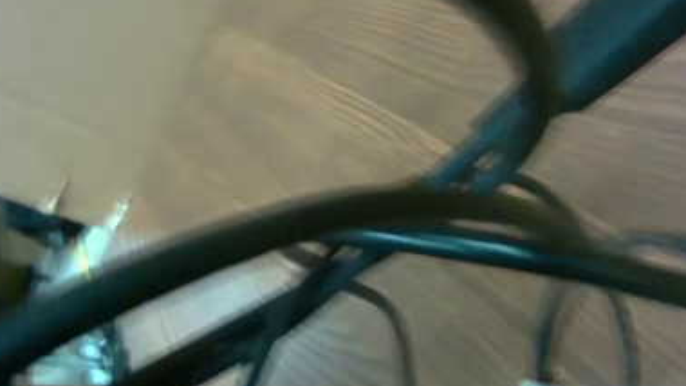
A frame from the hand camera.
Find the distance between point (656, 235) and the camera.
Around 13.1 in

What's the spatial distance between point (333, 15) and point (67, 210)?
Around 20.3 in

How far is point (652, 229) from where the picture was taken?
Around 13.2 in

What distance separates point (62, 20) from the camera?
Around 30.4 in

